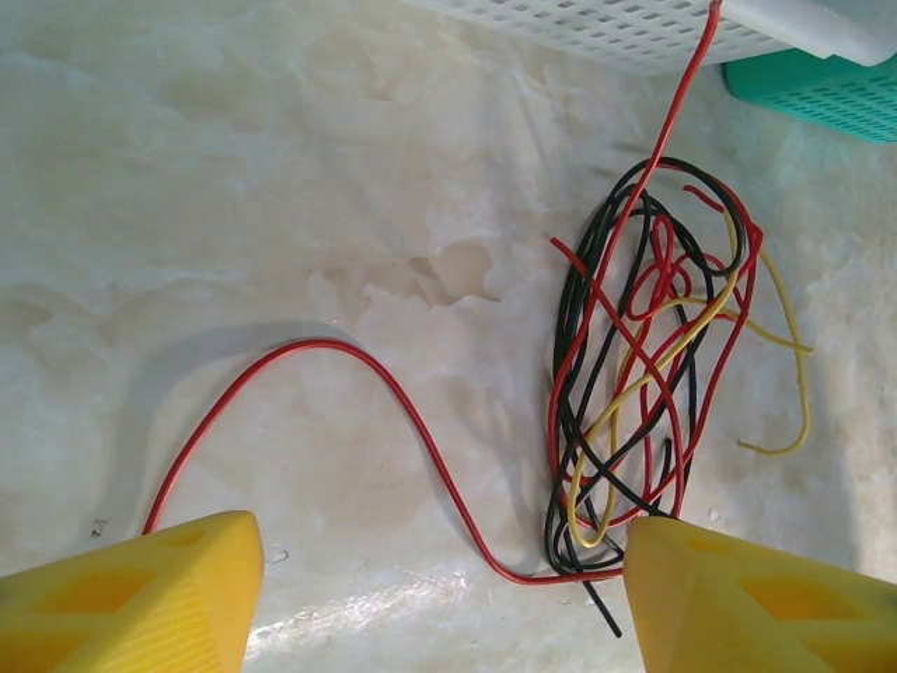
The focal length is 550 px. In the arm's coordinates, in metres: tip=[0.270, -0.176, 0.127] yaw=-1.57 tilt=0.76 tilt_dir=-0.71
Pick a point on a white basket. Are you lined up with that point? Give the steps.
White basket: pixel (649, 35)
Going straight down, the gripper lands at: (267, 466)
Offset right in the image ≈ 0.137 m
Offset up in the image ≈ 0.176 m
Image right, in the arm's axes = (cos(yaw), sin(yaw)) = (cos(-1.57), sin(-1.57)) = (0.001, -1.000)
Image up, in the arm's axes = (-sin(yaw), cos(yaw)) = (1.000, 0.001)
Move = offset right × image right + offset up × image up = 0.137 × (0.001, -1.000) + 0.176 × (1.000, 0.001) = (0.176, -0.137) m
New position = tip + move = (0.270, -0.176) + (0.176, -0.137) = (0.446, -0.313) m
Distance to move = √(0.176² + (-0.137)²) = 0.223 m
Lined up (within 0.02 m)? 0.223 ≥ 0.02, so no
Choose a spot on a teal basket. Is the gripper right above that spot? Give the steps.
Teal basket: pixel (838, 94)
Going straight down, the gripper lands at: (267, 466)
Offset right in the image ≈ 0.294 m
Offset up in the image ≈ 0.195 m
Image right, in the arm's axes = (cos(yaw), sin(yaw)) = (cos(-1.57), sin(-1.57)) = (0.001, -1.000)
Image up, in the arm's axes = (-sin(yaw), cos(yaw)) = (1.000, 0.001)
Move = offset right × image right + offset up × image up = 0.294 × (0.001, -1.000) + 0.195 × (1.000, 0.001) = (0.195, -0.294) m
New position = tip + move = (0.270, -0.176) + (0.195, -0.294) = (0.465, -0.470) m
Distance to move = √(0.195² + (-0.294)²) = 0.353 m
Lined up (within 0.02 m)? 0.353 ≥ 0.02, so no
